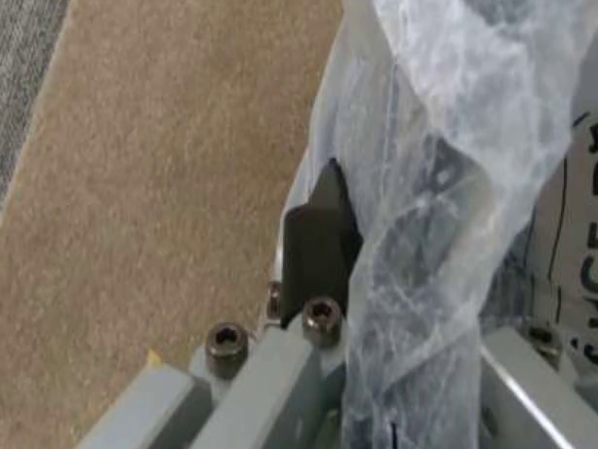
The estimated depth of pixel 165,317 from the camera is 38.1 centimeters.
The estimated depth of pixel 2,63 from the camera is 42.8 centimeters.
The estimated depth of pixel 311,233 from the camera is 12.6 centimeters.
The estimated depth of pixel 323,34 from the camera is 40.4 centimeters.
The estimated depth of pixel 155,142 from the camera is 39.9 centimeters.
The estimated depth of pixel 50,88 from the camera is 41.2 centimeters.
